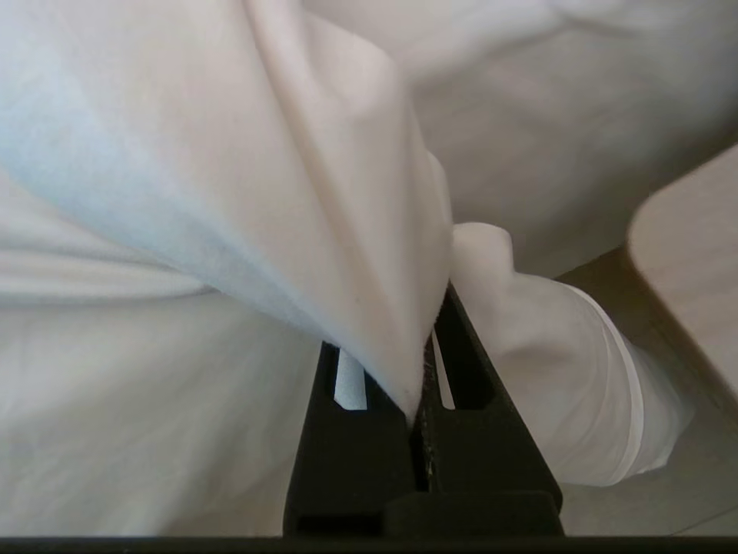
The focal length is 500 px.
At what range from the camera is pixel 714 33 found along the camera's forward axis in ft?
0.60

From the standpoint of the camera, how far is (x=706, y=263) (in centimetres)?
16.2

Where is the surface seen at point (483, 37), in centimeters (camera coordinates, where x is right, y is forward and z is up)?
(3.7, 16.1, 7.8)

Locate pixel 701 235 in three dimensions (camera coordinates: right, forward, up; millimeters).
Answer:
(109, 164, 14)

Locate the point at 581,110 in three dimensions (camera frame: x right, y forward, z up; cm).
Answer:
(8.0, 18.8, 6.3)

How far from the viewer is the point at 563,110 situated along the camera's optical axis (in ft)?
0.61

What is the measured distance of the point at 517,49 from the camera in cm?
16.7

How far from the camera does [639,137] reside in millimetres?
205

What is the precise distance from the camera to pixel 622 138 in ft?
0.67

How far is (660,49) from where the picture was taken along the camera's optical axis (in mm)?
181

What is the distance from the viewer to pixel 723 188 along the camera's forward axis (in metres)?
0.17

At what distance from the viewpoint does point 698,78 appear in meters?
0.19
